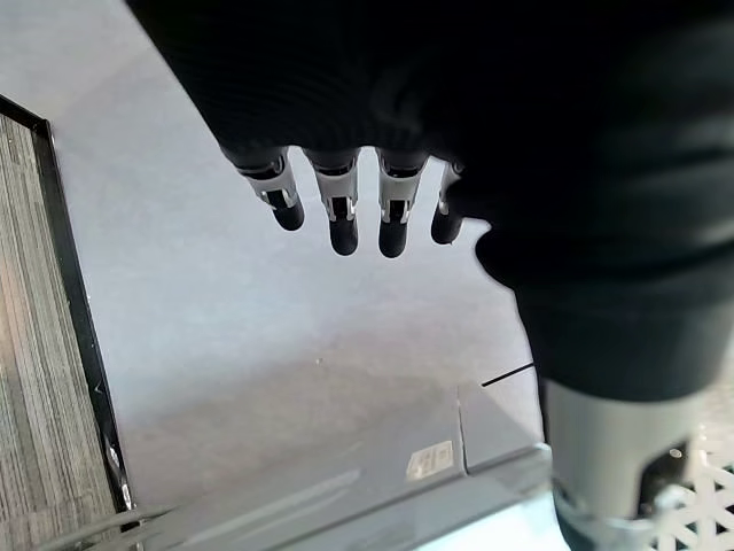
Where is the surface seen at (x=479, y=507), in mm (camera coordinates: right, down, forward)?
(37, 73, 123)

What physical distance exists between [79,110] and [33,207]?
0.255 metres

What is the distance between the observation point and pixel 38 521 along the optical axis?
59.4cm

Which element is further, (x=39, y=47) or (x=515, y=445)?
(x=39, y=47)

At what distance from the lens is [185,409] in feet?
2.245

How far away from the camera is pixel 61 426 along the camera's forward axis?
698 millimetres

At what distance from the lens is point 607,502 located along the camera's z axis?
62 millimetres

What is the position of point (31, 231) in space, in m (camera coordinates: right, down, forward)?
(-0.749, -0.148, 0.778)

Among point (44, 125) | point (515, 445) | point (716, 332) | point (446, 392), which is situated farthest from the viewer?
point (44, 125)

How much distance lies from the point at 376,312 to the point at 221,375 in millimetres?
320

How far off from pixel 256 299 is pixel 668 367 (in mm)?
700

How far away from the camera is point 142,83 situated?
82.4 centimetres

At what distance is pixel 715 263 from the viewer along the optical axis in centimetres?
4.4

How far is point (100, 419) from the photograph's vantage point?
70.9cm

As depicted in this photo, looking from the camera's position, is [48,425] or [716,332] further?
[48,425]

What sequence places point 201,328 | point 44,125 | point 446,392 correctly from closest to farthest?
1. point 446,392
2. point 201,328
3. point 44,125

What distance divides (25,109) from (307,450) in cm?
106.0

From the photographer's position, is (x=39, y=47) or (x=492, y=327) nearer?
(x=492, y=327)

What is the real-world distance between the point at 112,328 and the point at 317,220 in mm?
477

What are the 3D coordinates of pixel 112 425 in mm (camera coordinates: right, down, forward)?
(-511, 250, 704)

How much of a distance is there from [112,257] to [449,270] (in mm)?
703

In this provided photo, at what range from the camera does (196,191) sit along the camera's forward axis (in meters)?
0.754

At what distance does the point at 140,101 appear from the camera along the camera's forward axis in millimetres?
816
